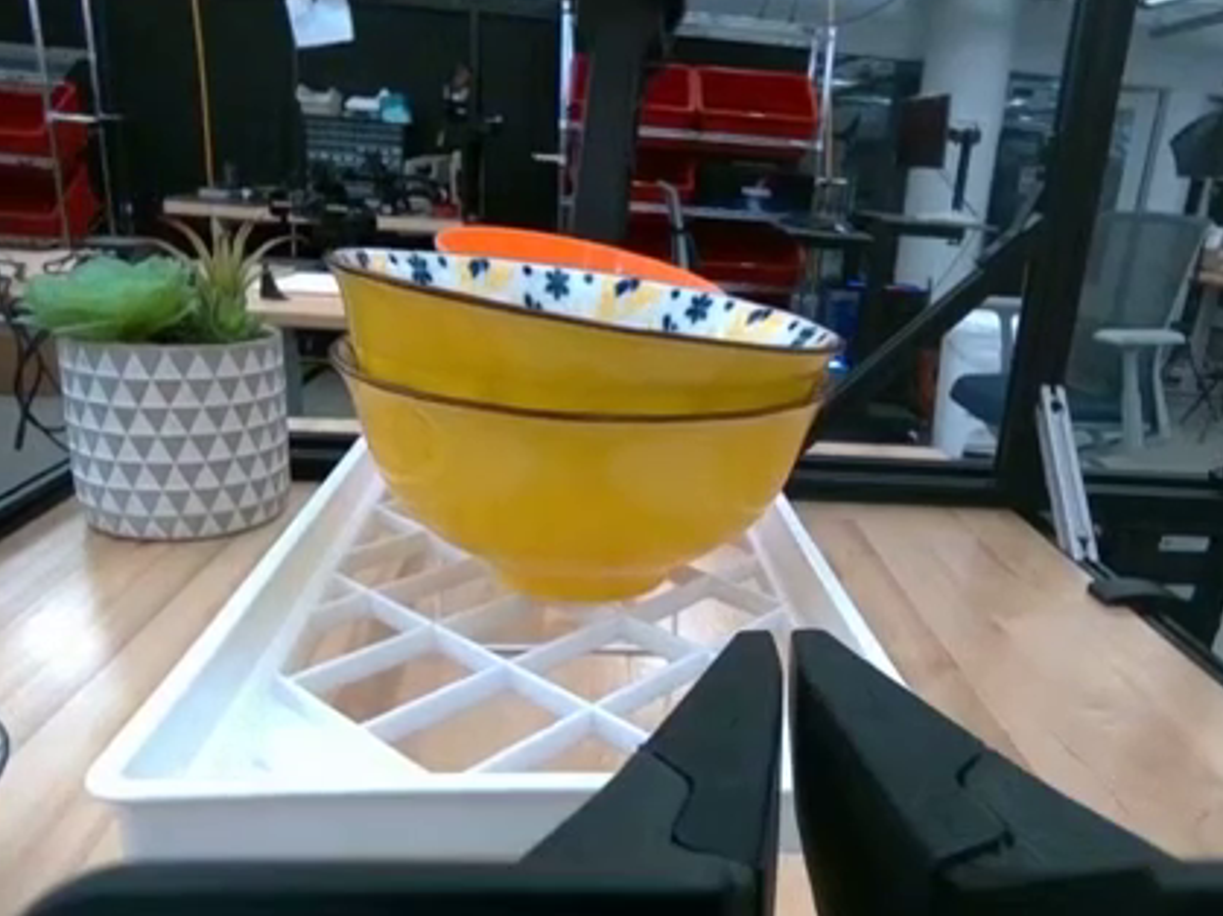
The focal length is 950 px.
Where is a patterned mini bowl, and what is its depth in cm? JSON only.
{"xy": [515, 334], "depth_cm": 17.7}
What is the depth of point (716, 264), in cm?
476.8
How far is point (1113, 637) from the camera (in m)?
0.58
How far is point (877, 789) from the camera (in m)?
0.07
